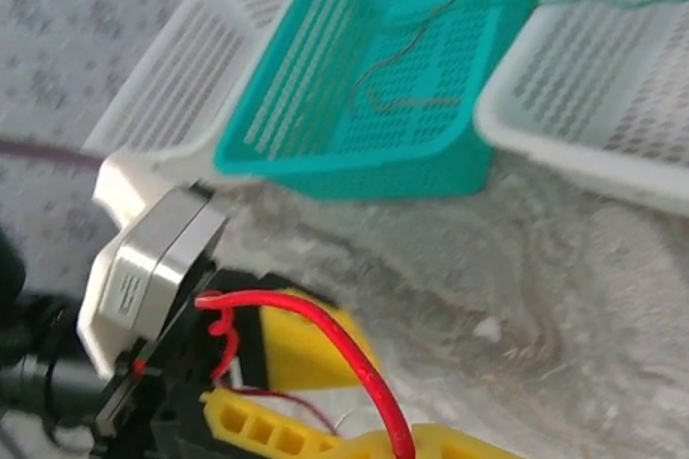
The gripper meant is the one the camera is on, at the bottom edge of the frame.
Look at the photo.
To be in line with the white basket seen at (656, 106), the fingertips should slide 20 cm right.
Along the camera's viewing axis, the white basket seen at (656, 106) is 45 cm out.
